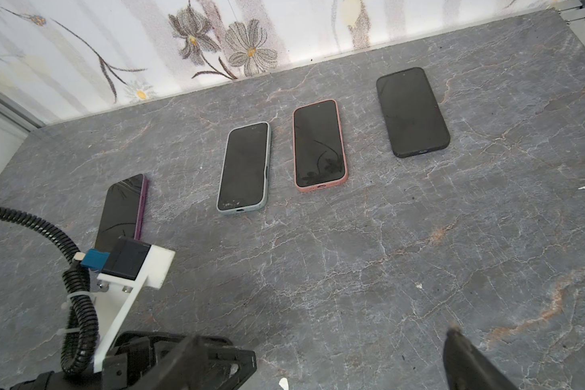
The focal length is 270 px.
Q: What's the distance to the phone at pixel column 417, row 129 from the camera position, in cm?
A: The depth is 37.0cm.
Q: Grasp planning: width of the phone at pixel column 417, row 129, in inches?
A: Something like 2.9in.
